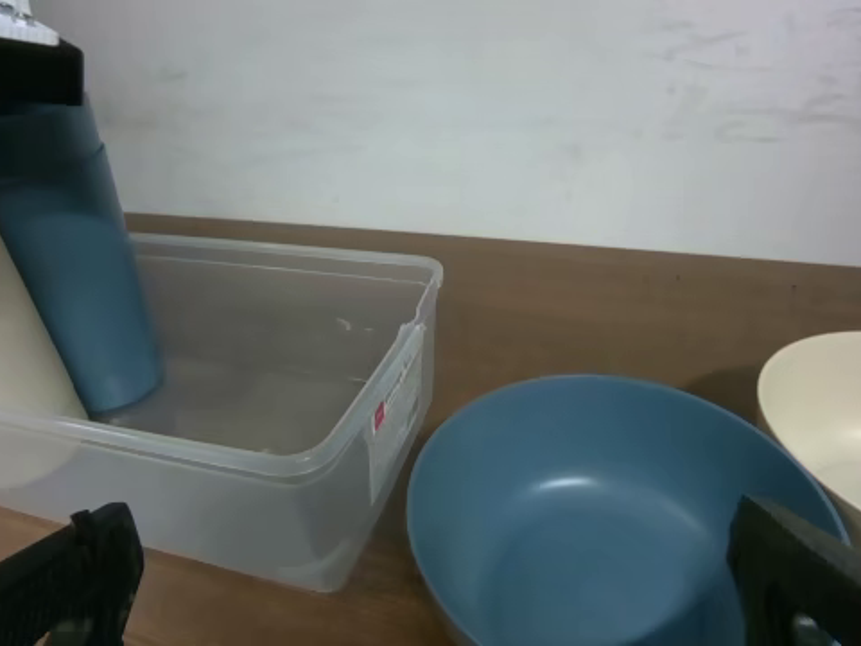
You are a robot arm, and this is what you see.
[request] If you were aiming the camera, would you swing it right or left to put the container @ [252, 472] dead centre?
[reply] Left
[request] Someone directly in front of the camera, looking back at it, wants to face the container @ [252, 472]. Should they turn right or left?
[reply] Right
